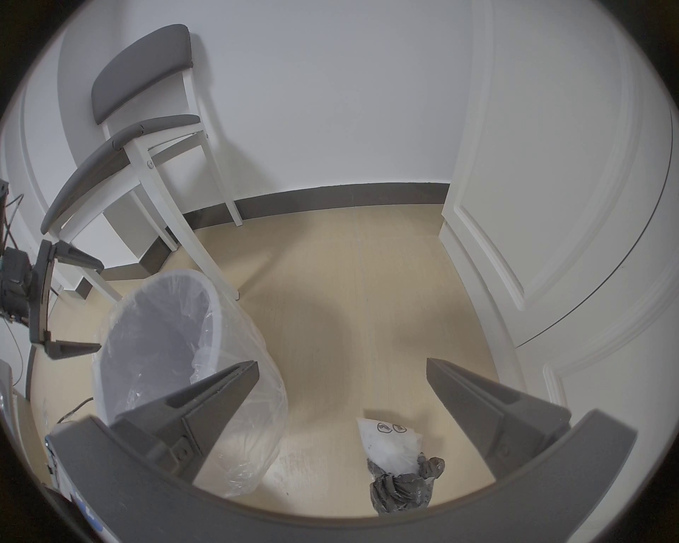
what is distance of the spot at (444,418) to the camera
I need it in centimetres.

25.1 centimetres.

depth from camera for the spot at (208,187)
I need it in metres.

0.575 metres.

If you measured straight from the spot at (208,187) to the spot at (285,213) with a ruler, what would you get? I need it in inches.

13.1 inches.

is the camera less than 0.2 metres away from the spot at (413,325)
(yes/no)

No.

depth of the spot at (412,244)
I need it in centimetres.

53.8 centimetres.

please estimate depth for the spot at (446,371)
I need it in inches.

2.8 inches.

